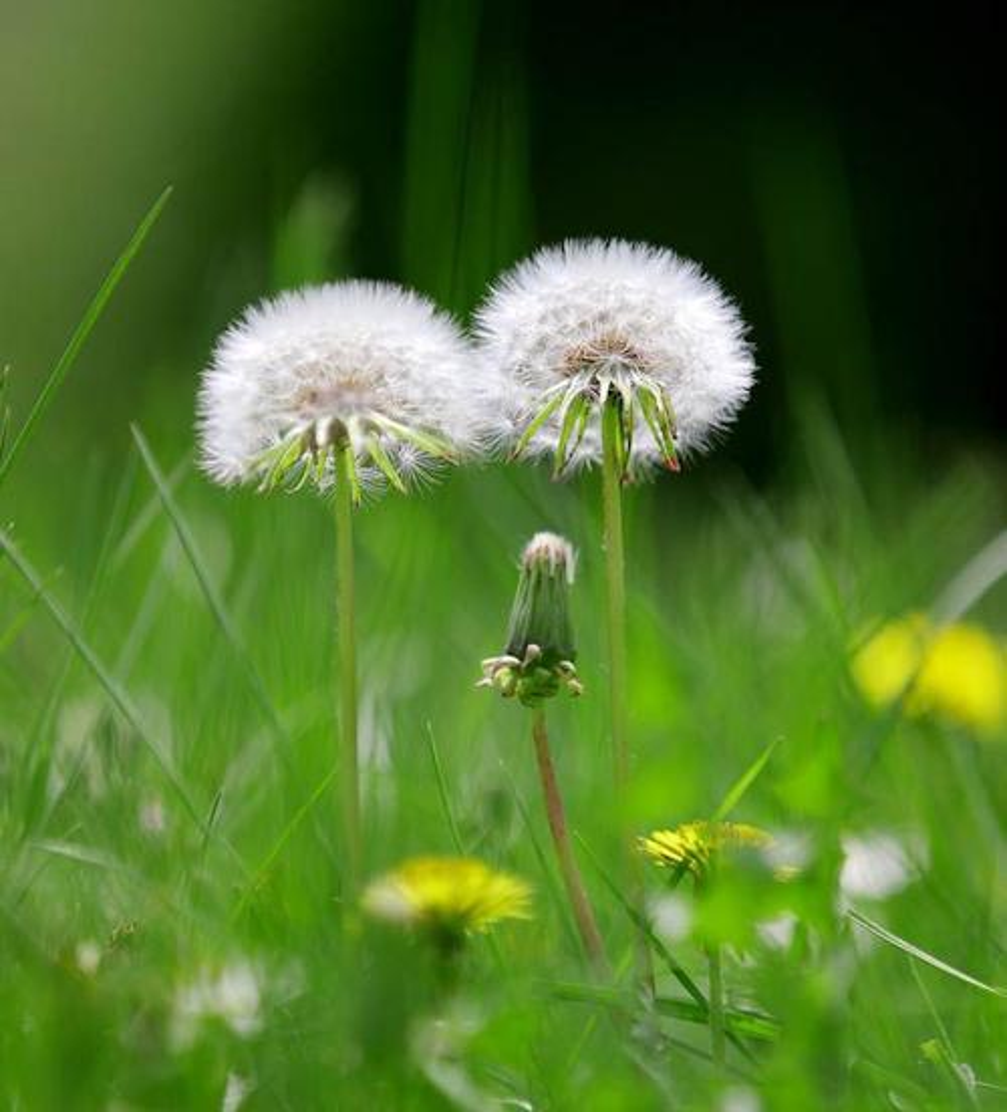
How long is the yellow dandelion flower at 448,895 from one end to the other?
1 inch.
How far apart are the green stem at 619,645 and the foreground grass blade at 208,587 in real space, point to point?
4 inches.
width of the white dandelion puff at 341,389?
2 inches.
